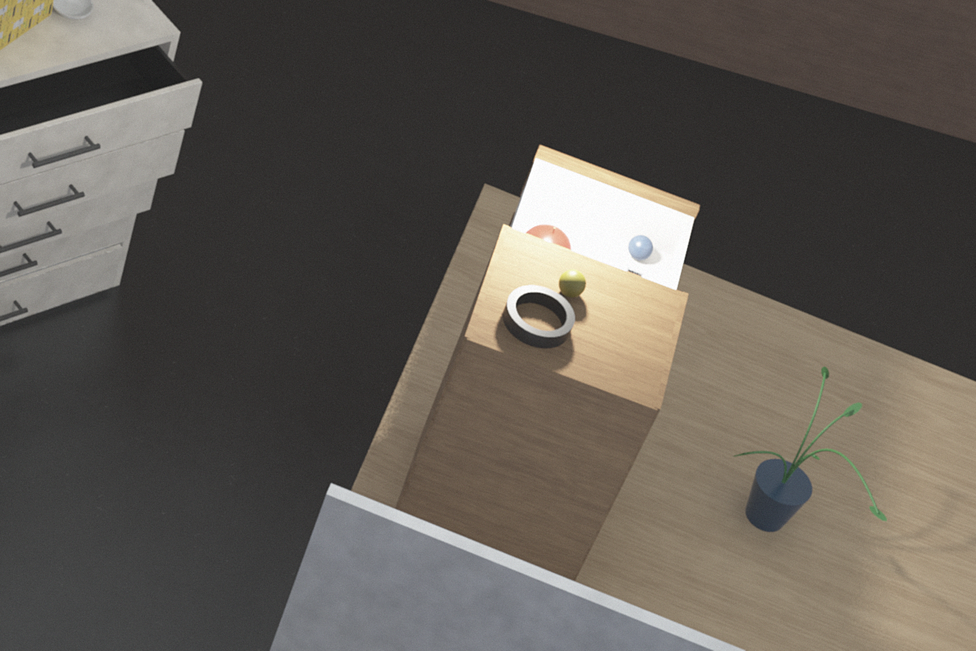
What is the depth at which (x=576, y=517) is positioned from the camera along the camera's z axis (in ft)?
11.051

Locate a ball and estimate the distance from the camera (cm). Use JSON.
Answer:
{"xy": [572, 283], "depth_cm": 327.6}

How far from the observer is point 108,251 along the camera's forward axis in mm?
4832

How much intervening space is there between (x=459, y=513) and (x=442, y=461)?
0.105 m

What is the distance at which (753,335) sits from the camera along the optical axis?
4057 mm

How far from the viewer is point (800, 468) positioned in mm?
3728

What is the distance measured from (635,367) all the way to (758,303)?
92.5 centimetres

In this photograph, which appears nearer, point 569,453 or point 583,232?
point 569,453

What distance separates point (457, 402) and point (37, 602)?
139.5 cm

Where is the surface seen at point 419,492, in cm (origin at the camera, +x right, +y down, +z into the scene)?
(-10.1, 24.7, 340.6)

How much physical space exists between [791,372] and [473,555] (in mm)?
1238

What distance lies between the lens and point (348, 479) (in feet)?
15.624

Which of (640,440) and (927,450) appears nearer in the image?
(640,440)

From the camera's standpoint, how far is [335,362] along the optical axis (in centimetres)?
498.5

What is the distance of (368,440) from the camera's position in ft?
15.929

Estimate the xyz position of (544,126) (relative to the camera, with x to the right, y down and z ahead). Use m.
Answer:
(0.142, -0.498, 5.759)

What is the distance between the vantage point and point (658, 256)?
3592 mm

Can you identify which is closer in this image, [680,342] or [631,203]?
[631,203]
